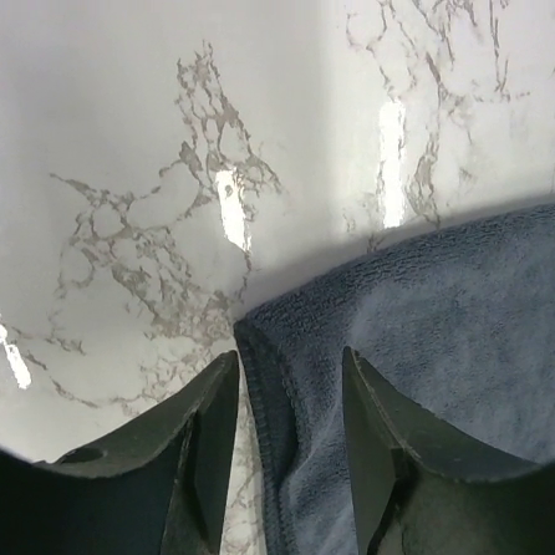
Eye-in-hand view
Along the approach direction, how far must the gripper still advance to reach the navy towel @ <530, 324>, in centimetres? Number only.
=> 6.3
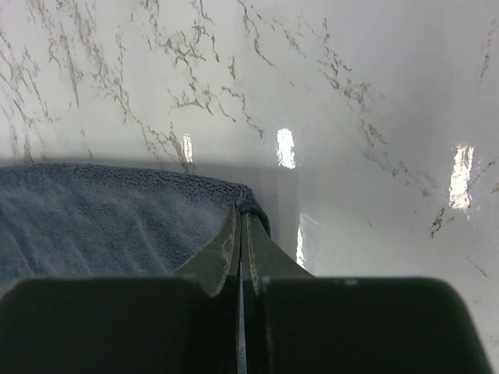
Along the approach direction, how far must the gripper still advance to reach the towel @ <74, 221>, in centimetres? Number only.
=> 4.5
